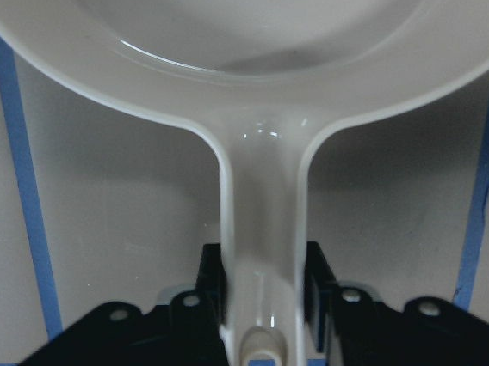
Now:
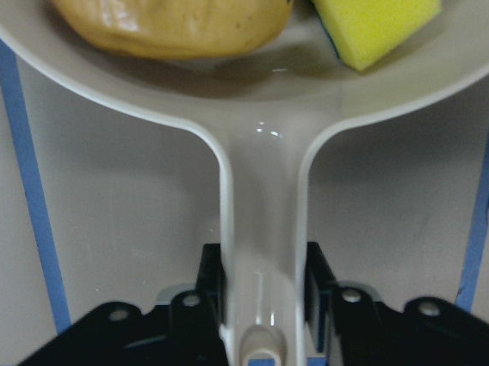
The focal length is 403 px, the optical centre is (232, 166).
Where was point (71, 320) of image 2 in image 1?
[60, 315]
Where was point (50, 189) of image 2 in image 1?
[43, 180]
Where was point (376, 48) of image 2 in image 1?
moved
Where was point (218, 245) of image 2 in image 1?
on the gripper
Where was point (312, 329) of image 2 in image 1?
on the gripper
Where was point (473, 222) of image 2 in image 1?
[469, 221]
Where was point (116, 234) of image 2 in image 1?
[109, 227]
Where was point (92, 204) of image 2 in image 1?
[86, 196]
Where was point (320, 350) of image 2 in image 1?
on the gripper
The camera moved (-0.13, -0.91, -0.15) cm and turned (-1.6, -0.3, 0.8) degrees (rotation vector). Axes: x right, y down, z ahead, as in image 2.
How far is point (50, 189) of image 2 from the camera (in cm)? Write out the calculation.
Same point in image 1: (43, 180)
Lens distortion: small
With the camera's turn undone = (43, 180) rotated by (1.6, 0.3, -0.8) degrees = (46, 171)
Parallax in y = 171 − 189 = -18 px
Pixels from centre = 171 − 166 = 5 px
Depth = (focal length × move down − pixels from centre × move ahead) ÷ parallax = (403 × (-0.91) − 5 × (-0.15)) ÷ (-18) = (-366.73 − (-0.75)) ÷ (-18) = -365.98 ÷ (-18) = 20.3 cm
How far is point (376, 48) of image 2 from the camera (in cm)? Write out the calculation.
Same point in image 1: it moved, so can't triangulate
Estimated depth ≈ 15.1 cm
